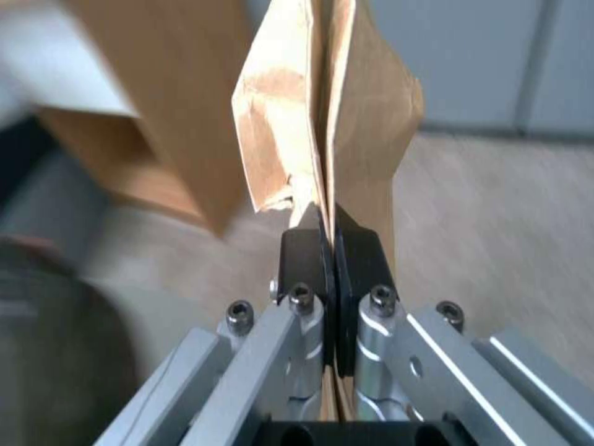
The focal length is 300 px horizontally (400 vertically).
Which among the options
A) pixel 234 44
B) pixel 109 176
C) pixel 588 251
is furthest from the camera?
pixel 109 176

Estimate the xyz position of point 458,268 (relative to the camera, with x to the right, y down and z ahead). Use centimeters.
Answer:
(28.0, 6.0, 51.7)

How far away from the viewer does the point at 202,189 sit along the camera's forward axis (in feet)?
1.92

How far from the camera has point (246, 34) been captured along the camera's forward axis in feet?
2.04

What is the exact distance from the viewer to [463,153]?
2.090ft

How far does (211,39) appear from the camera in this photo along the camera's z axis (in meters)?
0.55

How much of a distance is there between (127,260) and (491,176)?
0.90 metres

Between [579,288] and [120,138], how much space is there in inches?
38.68

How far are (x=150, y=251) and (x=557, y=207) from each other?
2.994 feet

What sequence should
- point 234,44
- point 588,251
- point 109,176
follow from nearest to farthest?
point 588,251 < point 234,44 < point 109,176

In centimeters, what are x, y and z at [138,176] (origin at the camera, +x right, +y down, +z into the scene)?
(-44.8, -9.8, 85.1)

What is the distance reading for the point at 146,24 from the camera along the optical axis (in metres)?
0.44

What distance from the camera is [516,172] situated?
575 millimetres

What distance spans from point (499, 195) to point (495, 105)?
125 mm

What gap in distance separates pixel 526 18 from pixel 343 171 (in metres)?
0.48

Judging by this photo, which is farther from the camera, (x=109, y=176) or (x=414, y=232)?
(x=109, y=176)

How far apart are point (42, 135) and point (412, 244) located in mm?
808

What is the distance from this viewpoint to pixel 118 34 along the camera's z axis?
0.41 metres

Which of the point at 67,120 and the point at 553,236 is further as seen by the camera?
the point at 67,120

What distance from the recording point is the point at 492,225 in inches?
21.13

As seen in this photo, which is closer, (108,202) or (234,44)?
(234,44)

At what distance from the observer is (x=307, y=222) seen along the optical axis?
13.0 centimetres

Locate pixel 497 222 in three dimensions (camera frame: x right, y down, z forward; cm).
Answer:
(36.2, 0.1, 53.7)
